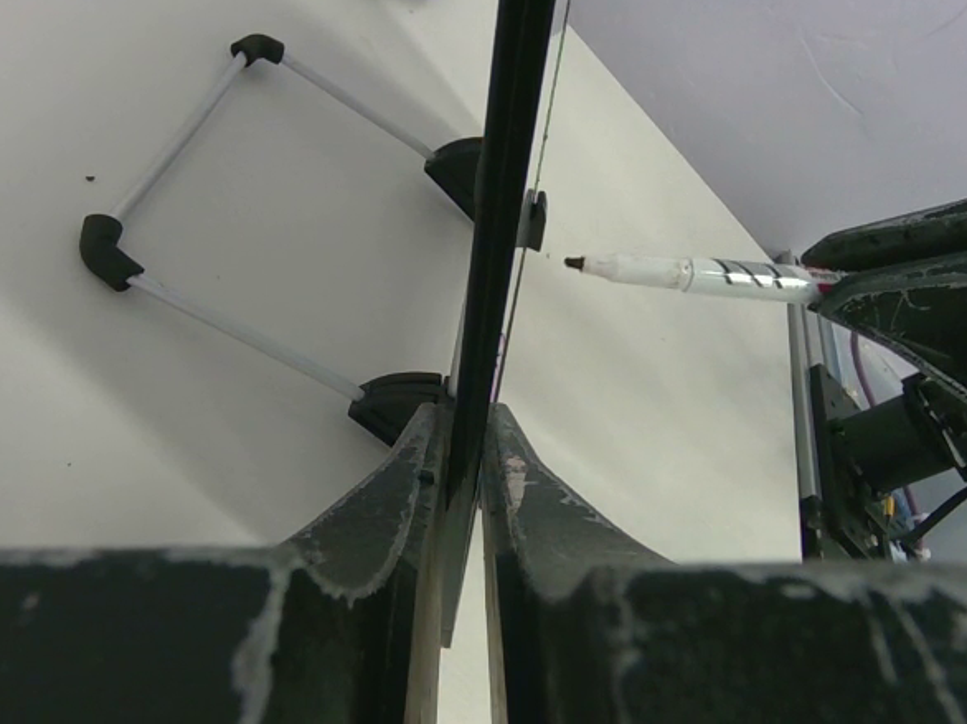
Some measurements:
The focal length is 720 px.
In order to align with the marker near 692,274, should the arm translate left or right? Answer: Right
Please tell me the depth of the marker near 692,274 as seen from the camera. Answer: Roughly 7.5 inches
